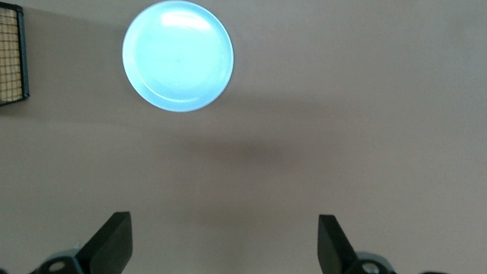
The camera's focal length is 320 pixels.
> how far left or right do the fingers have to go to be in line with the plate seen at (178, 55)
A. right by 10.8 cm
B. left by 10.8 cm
B
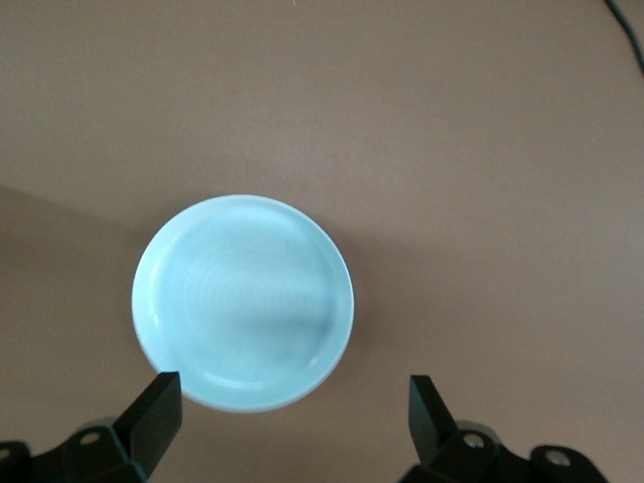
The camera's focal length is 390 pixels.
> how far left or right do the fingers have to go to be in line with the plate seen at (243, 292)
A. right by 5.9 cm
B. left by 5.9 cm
B
